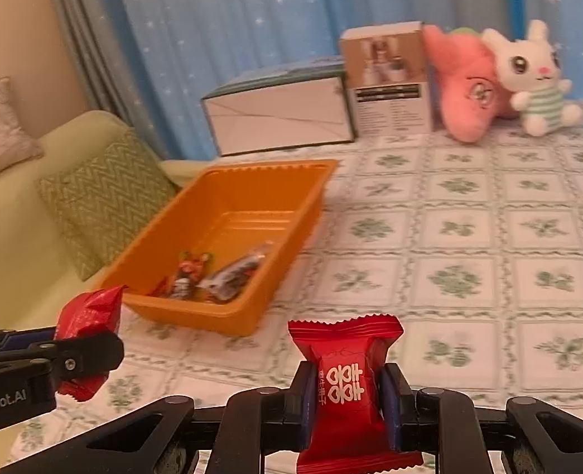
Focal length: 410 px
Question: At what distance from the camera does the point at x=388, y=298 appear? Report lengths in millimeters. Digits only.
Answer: 389

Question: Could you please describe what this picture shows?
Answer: A black robotic gripper holds a small shiny packet above a table with a patterned cloth, with an open bin, some boxes and plush toys further back.

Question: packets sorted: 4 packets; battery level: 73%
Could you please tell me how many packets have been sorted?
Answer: 4 packets.

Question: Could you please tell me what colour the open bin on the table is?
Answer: The open bin is orange.

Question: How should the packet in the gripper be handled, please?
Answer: Gently, without crushing it.

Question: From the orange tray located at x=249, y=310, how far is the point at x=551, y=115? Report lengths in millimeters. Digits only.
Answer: 541

